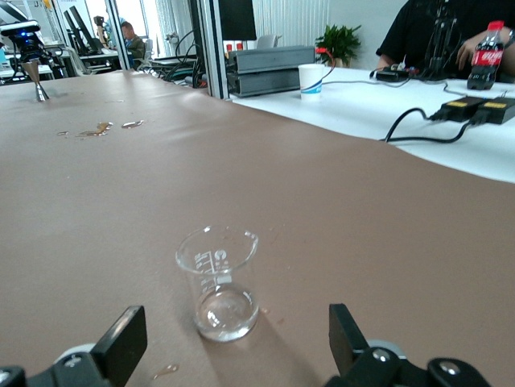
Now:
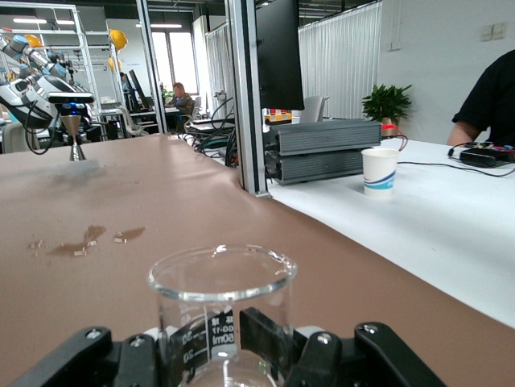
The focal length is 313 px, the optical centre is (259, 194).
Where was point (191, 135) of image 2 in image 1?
[154, 70]
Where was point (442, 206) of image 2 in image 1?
[351, 102]
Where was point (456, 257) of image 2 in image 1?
[349, 122]
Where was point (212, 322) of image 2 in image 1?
moved
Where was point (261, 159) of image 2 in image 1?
[224, 73]
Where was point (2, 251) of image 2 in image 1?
[39, 138]
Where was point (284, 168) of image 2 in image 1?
[242, 84]
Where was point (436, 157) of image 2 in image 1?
[359, 78]
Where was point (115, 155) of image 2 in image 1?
[87, 86]
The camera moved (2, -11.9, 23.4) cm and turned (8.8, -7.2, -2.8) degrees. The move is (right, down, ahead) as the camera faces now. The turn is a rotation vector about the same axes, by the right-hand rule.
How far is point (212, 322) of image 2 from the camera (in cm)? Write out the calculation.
In image 1: it moved, so can't triangulate
Depth by eye ≈ 10.0 cm
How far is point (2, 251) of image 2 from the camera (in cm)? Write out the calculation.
In image 1: (39, 138)
Lens distortion: small
Corrected for the turn = (39, 138) rotated by (-8.8, 7.2, 2.8) degrees = (98, 180)
Disparity in x = 98 - 2 = 96 px
Pixels from centre = 98 - 259 = -161 px
Depth = (focal length · move right - pixels from centre · move ahead) / disparity = (313 · 2 - (-161) · 23.4) / 96 = (626 - (-3767.4)) / 96 = 4393.4 / 96 = 45.8 cm
